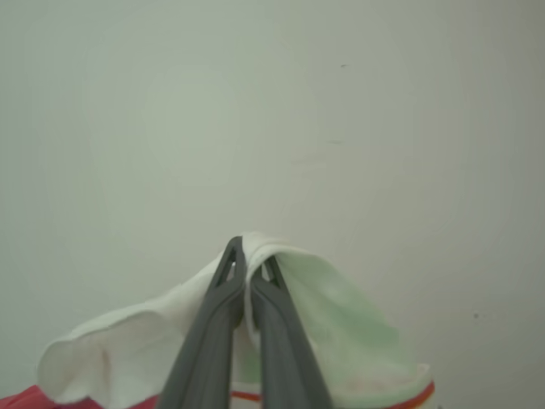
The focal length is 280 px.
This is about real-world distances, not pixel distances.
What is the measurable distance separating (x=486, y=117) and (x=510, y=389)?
396 mm

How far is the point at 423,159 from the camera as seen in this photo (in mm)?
408

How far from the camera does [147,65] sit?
1.340 ft

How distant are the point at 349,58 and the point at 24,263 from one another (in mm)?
604

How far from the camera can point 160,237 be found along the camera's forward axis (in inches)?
16.80

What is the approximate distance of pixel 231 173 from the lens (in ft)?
1.37

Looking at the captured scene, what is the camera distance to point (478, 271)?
0.41m

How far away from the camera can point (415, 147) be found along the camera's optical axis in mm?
407

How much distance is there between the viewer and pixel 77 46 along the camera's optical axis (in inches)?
15.98

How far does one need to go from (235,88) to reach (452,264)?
1.329ft

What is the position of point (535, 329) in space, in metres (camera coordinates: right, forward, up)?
(0.378, 0.411, -0.180)

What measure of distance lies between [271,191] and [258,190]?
2.0 centimetres

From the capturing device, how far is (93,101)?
1.351 ft

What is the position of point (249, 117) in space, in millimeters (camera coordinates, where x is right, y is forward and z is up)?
(-36, 412, 128)

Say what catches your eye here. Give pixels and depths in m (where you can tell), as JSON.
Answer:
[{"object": "plain pale wall", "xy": [117, 113], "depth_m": 0.413}, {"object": "garment", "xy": [117, 352]}]
